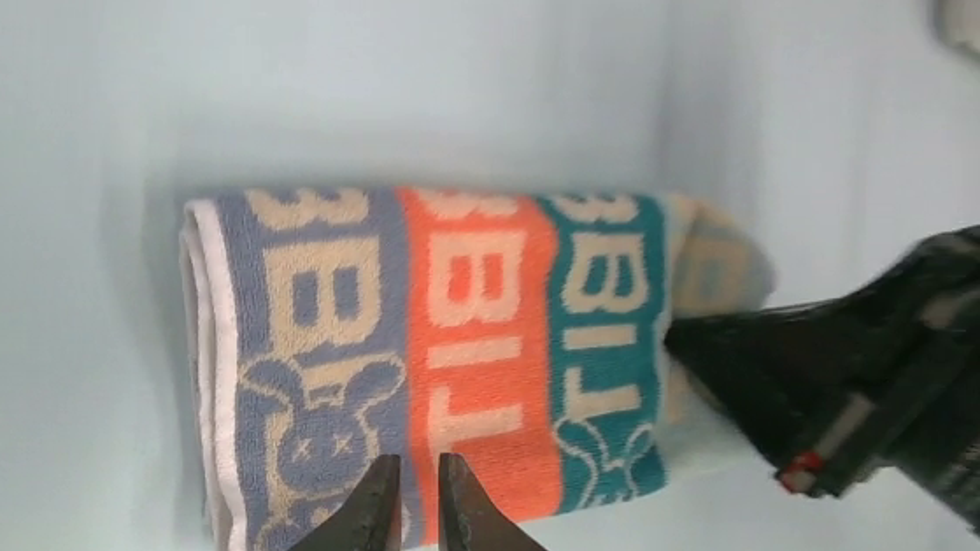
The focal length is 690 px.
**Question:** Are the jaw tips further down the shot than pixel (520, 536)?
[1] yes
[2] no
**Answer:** [2] no

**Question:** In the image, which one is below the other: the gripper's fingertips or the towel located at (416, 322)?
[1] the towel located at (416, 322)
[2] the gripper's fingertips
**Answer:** [2] the gripper's fingertips

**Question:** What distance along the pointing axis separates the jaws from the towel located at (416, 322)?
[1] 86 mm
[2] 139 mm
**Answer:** [1] 86 mm

